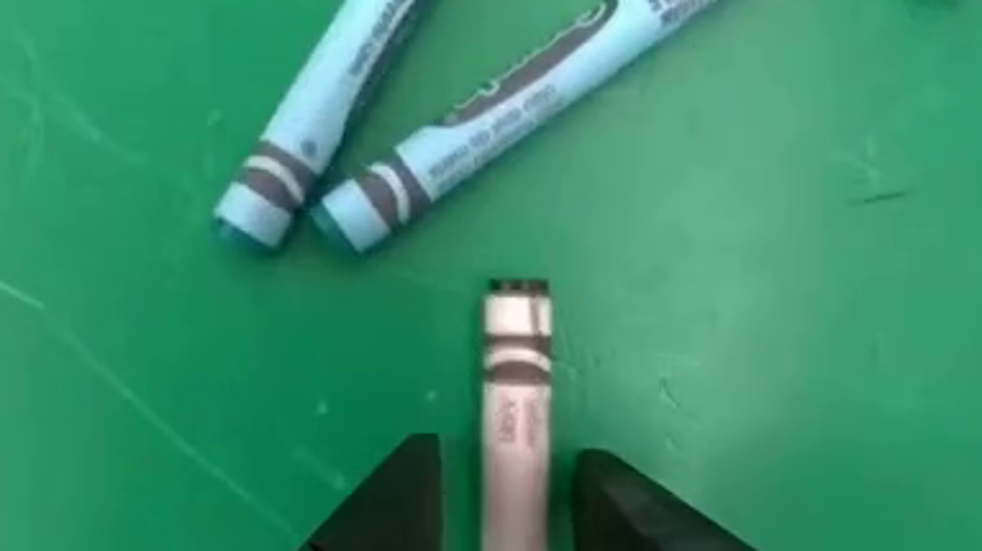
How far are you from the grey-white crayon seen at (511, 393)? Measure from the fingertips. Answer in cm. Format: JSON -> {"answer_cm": 1.2}
